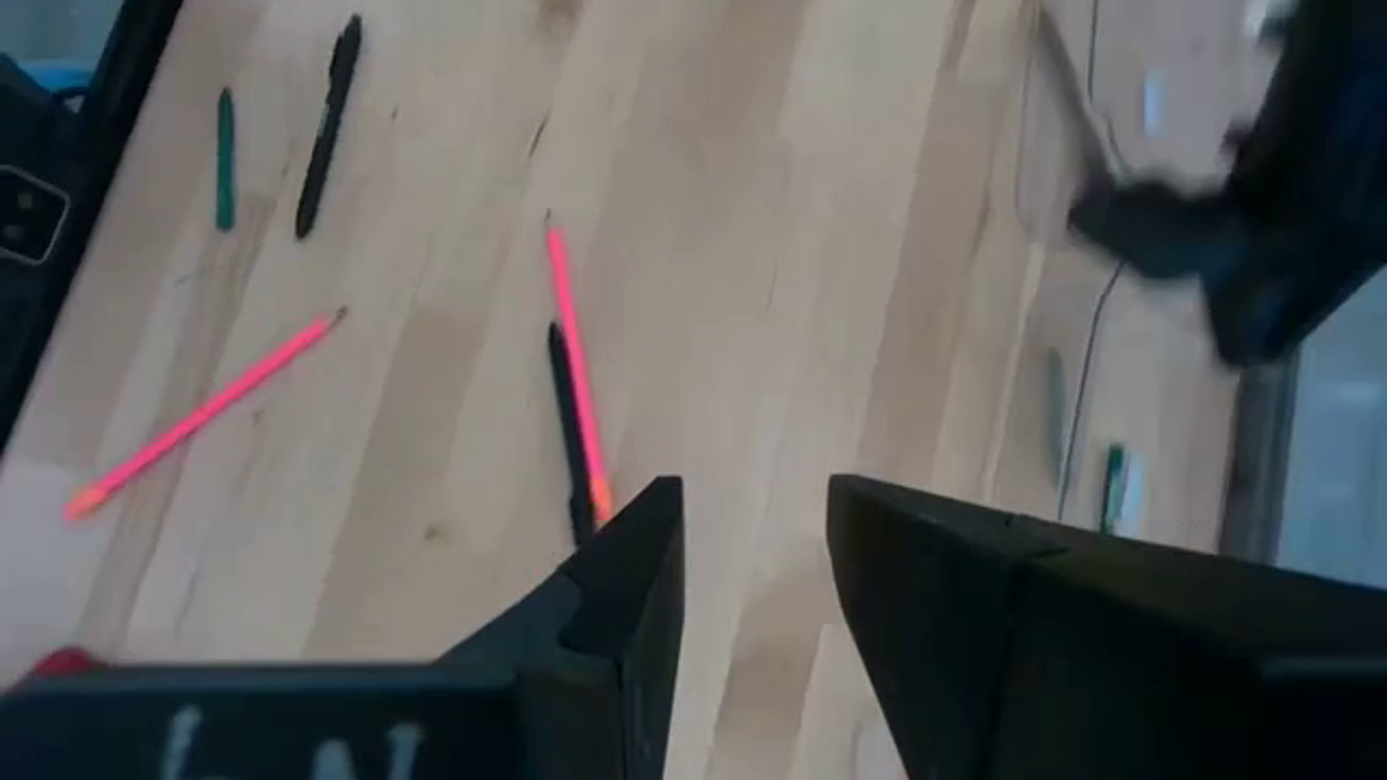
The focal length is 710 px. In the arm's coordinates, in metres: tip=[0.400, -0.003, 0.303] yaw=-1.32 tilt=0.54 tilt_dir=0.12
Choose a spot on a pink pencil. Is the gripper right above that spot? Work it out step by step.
Pink pencil: at (94, 497)
Where the gripper would land: (671, 512)
Gap right in the image ≈ -0.321 m
Gap up in the image ≈ 0.007 m
Image right, in the arm's axes = (cos(yaw), sin(yaw)) = (cos(-1.32), sin(-1.32)) = (0.248, -0.969)
Image up, in the arm's axes = (-sin(yaw), cos(yaw)) = (0.969, 0.248)
Move = gap right · image right + gap up · image up = -0.321 · (0.248, -0.969) + 0.007 · (0.969, 0.248) = (-0.073, 0.313) m
Goal = tip + move = (0.400, -0.003) + (-0.073, 0.313) = (0.327, 0.310) m
Distance to move = √((-0.073)² + 0.313²) = 0.321 m
Lined up (within 0.02 m)? 0.321 ≥ 0.02, so no
